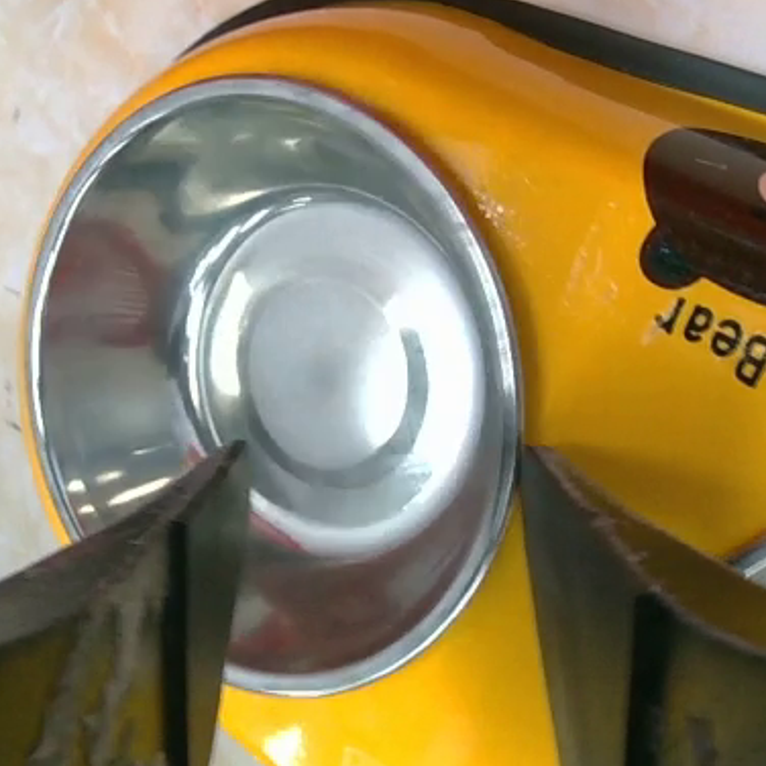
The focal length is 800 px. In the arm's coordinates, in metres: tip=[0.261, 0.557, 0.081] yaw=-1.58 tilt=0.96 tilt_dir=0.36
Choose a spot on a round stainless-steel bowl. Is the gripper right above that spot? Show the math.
Round stainless-steel bowl: at (259, 276)
Spot straight below the gripper: (453, 446)
Error right in the image ≈ -0.056 m
Error up in the image ≈ 0.039 m
Image right, in the arm's axes = (cos(yaw), sin(yaw)) = (cos(-1.58), sin(-1.58)) = (-0.009, -1.000)
Image up, in the arm's axes = (-sin(yaw), cos(yaw)) = (1.000, -0.009)
Move = error right × image right + error up × image up = -0.056 × (-0.009, -1.000) + 0.039 × (1.000, -0.009) = (0.040, 0.056) m
Goal = tip + move = (0.261, 0.557) + (0.040, 0.056) = (0.301, 0.613) m
Length of the move = √(0.040² + 0.056²) = 0.069 m
Lined up (within 0.02 m)? 0.069 ≥ 0.02, so no
